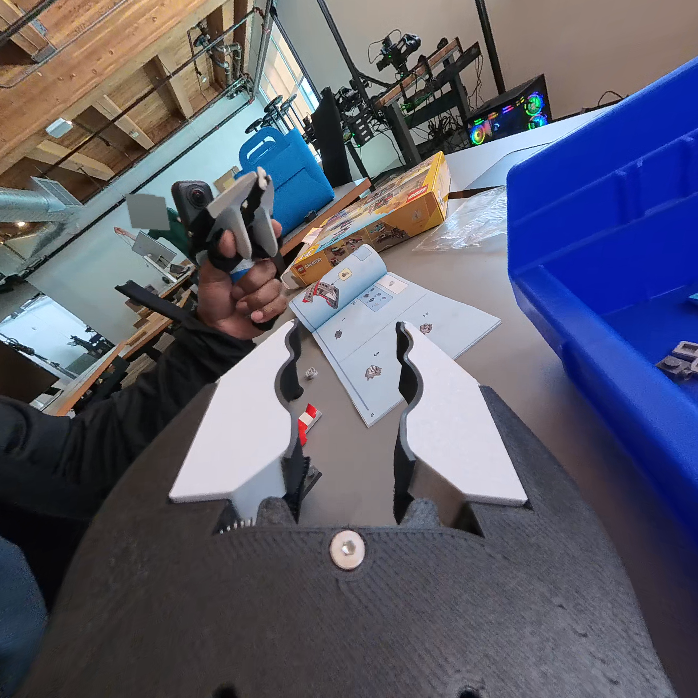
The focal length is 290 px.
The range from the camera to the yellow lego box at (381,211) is 44 cm.
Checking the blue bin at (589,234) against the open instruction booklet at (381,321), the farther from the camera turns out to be the open instruction booklet.
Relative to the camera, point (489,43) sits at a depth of 207 cm.
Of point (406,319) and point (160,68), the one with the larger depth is point (160,68).
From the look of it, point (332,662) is 4 cm from the camera.
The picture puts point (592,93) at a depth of 206 cm.
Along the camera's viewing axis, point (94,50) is 323 cm out.
